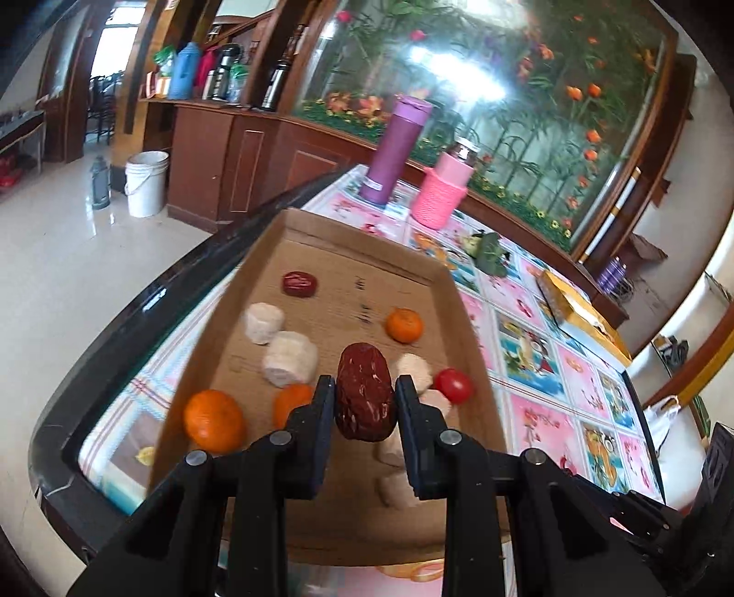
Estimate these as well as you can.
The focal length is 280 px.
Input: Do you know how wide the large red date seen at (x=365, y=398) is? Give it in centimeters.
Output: roughly 2.3 cm
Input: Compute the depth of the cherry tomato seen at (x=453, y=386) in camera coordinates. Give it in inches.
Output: roughly 8.2 in
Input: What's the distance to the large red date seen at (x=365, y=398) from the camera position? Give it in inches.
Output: roughly 4.0 in
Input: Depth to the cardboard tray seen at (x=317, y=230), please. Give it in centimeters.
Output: roughly 30.5 cm
